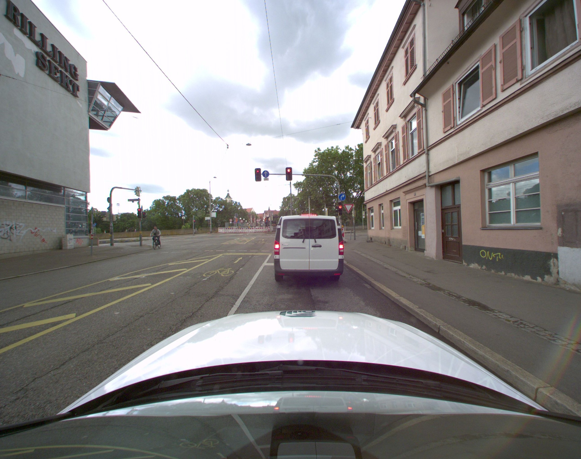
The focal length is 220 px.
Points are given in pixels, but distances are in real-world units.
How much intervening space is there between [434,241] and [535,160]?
14.6 ft

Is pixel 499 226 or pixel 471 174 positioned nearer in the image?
pixel 499 226

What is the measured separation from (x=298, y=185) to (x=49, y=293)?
42.7 meters

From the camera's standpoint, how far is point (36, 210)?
14620 millimetres

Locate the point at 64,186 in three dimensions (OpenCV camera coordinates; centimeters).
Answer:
(-1650, -299, 1562)

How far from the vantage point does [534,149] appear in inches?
208

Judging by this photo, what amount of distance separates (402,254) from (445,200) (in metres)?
3.07

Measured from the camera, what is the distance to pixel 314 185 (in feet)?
138

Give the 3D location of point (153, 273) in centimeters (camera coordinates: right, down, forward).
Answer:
(-477, 150, 737)

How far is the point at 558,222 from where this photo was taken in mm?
4836

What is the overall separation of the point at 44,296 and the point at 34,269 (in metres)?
6.86

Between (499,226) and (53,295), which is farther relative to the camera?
(499,226)

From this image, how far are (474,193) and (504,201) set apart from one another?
0.89m

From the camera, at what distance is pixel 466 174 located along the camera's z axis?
24.2ft

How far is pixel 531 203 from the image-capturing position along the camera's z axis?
18.2ft

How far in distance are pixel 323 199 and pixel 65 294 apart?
128ft

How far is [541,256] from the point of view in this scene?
5.18 metres

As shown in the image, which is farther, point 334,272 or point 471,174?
point 471,174

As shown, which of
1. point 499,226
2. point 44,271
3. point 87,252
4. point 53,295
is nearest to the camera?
point 53,295

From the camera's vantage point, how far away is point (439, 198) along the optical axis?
29.5 ft

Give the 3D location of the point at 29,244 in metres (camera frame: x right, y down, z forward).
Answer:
(-17.12, 1.03, 14.03)

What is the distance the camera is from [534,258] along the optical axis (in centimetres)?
533

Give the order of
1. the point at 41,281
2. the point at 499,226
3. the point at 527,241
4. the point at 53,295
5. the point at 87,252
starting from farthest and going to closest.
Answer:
the point at 87,252
the point at 41,281
the point at 499,226
the point at 527,241
the point at 53,295
